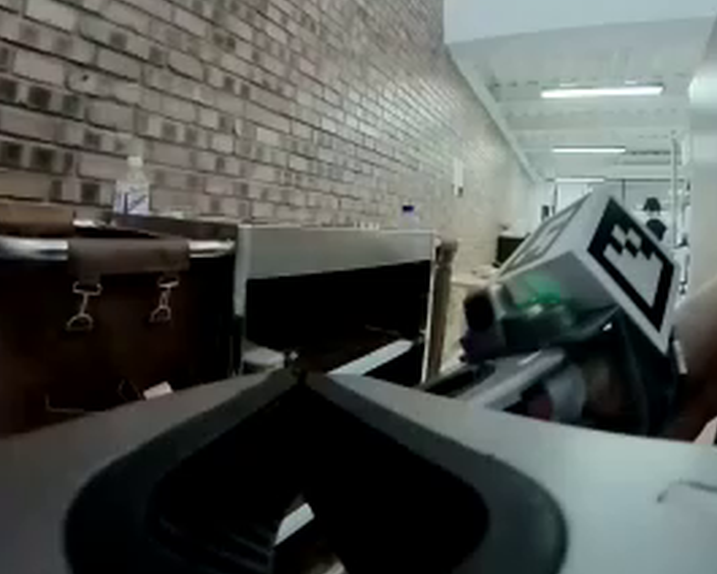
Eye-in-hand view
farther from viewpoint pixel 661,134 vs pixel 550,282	pixel 661,134
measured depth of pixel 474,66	316cm
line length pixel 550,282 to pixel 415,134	243cm
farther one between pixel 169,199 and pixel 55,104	pixel 169,199
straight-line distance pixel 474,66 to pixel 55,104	339cm
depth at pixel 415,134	241cm
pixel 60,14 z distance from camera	58cm
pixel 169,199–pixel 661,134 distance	523cm
